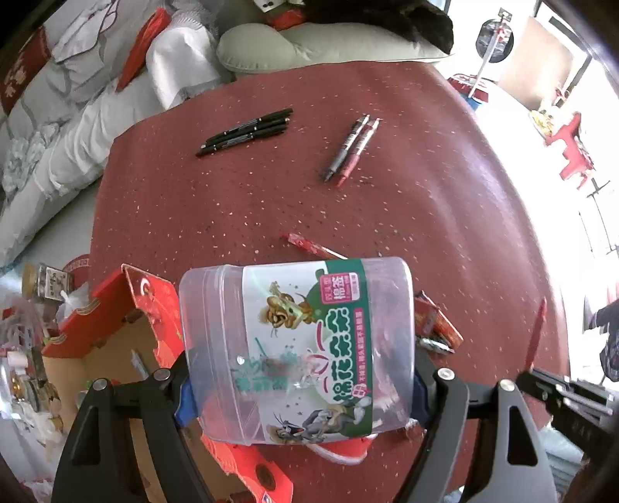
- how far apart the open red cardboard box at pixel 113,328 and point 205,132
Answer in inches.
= 12.9
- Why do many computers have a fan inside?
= The fan moves air over the hot parts so they don't overheat.
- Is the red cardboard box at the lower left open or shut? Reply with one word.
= Open
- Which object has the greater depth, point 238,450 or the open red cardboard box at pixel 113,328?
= open red cardboard box at pixel 113,328
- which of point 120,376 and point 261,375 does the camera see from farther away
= point 120,376
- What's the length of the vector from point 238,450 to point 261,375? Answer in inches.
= 6.6
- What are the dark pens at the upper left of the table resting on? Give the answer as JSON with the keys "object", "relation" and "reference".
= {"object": "dark pens", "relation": "on", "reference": "reddish-brown table"}
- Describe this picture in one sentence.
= A gripper holds a clear plastic container with a green and white label above a reddish-brown table that has several pens and an open red box on or near it.
